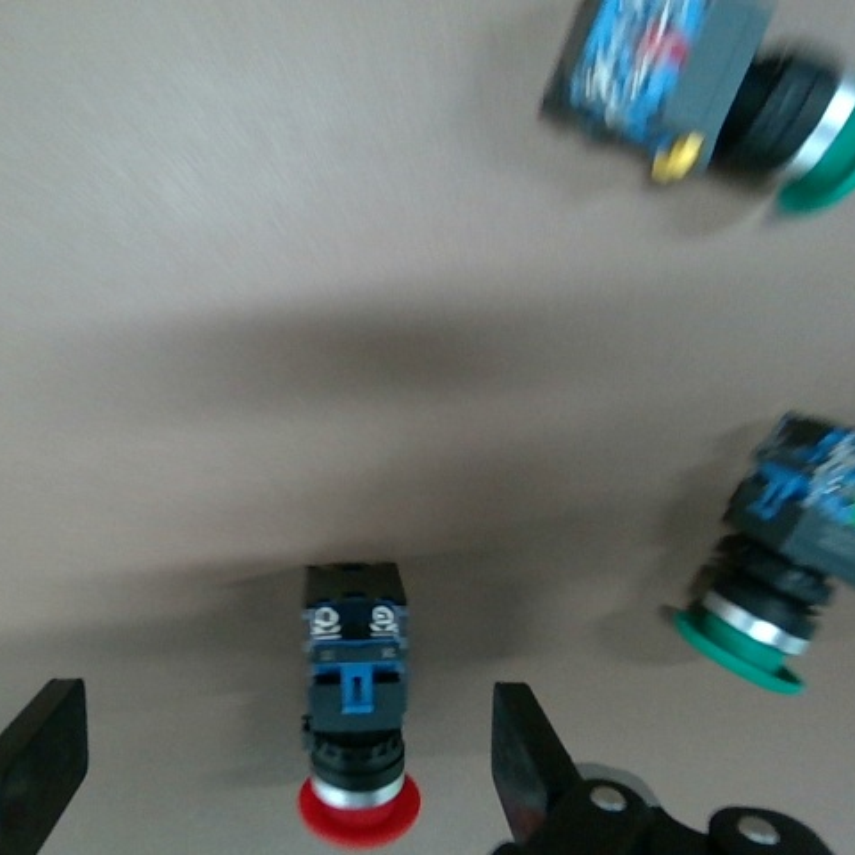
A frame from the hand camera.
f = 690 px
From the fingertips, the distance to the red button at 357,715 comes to 3.8 cm.
